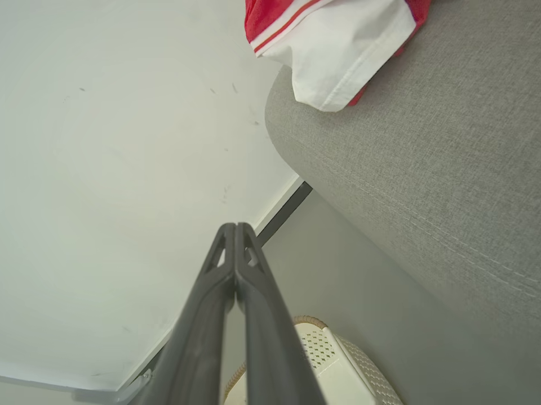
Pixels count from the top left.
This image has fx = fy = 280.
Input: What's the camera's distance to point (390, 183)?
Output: 23.0 centimetres
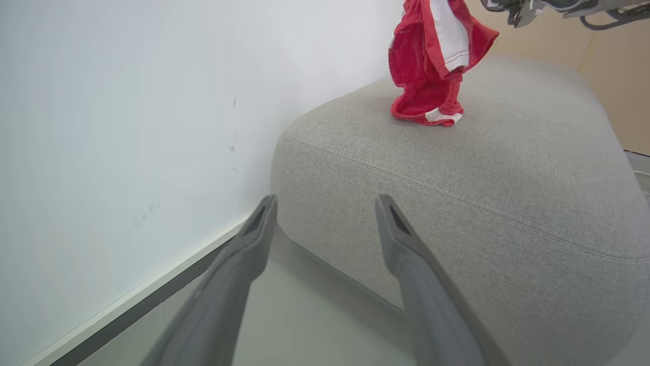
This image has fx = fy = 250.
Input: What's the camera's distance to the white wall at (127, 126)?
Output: 35.9 centimetres
